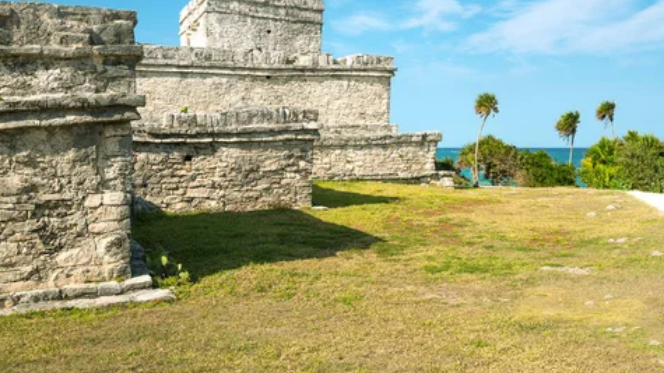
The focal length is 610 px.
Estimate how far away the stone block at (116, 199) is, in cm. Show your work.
Opposite edges: (102, 198), (131, 198)
Real size ≈ 32.3 cm
Size in pixels = 131 - 102 = 29 px
Distance = focal length * real size / size in pixels = 610 * 32.3 / 29 = 679.4 cm
